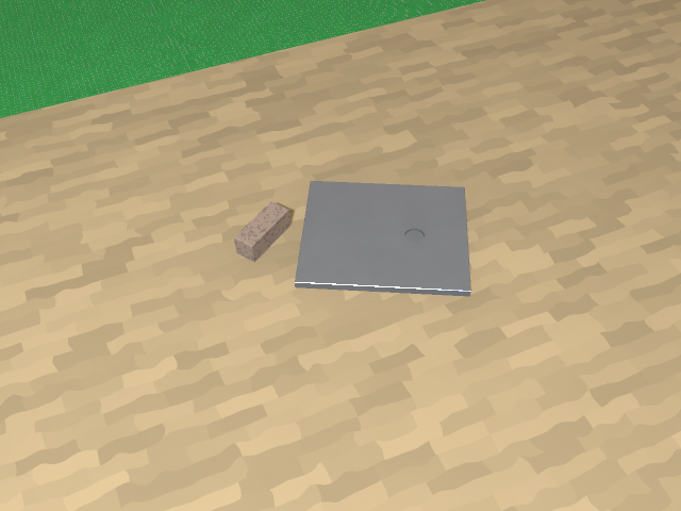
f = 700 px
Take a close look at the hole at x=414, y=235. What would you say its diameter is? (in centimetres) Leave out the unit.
2.0
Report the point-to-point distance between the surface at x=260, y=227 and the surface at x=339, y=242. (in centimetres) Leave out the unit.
8.2
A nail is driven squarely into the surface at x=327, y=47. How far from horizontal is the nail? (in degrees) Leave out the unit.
90
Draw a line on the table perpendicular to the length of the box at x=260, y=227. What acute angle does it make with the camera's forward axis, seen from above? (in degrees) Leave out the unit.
57
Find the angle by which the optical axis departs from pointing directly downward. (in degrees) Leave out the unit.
42
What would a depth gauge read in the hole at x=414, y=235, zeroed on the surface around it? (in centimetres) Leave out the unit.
0.3
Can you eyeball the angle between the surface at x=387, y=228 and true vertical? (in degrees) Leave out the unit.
90
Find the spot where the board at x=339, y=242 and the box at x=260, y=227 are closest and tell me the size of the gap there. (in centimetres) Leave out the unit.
1.4
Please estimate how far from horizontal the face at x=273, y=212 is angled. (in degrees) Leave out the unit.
0
